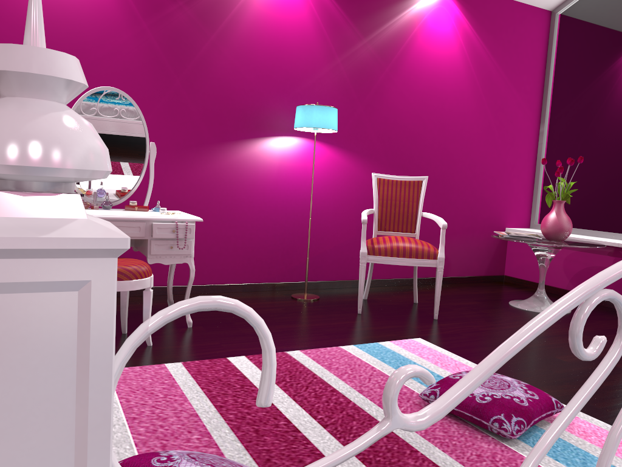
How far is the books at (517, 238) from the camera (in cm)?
396.3
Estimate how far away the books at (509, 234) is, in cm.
400.0
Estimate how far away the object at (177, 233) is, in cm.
275.9
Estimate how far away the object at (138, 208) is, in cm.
302.7
